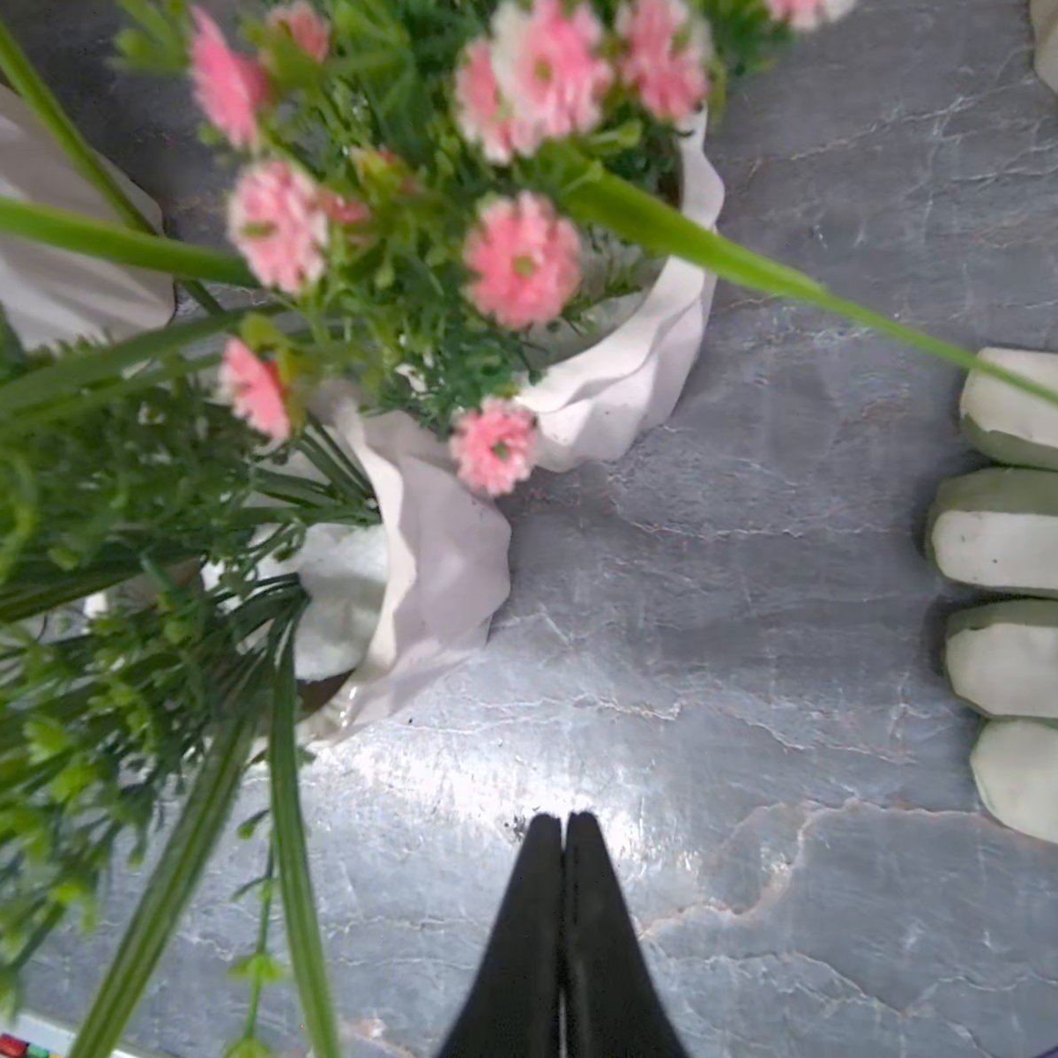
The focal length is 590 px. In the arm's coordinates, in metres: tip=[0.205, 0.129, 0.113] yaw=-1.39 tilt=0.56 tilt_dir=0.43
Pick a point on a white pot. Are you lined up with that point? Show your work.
White pot: pixel (607, 394)
Spot straight below the gripper: (606, 705)
Error right in the picture ≈ 0.005 m
Error up in the picture ≈ 0.078 m
Picture right, in the arm's axes = (cos(yaw), sin(yaw)) = (cos(-1.39), sin(-1.39)) = (0.180, -0.984)
Picture up, in the arm's axes = (-sin(yaw), cos(yaw)) = (0.984, 0.180)
Move = error right × picture right + error up × picture up = 0.005 × (0.180, -0.984) + 0.078 × (0.984, 0.180) = (0.078, 0.009) m
New position = tip + move = (0.205, 0.129) + (0.078, 0.009) = (0.283, 0.138) m
Distance to move = √(0.078² + 0.009²) = 0.079 m
Lined up (within 0.02 m)? 0.079 ≥ 0.02, so no
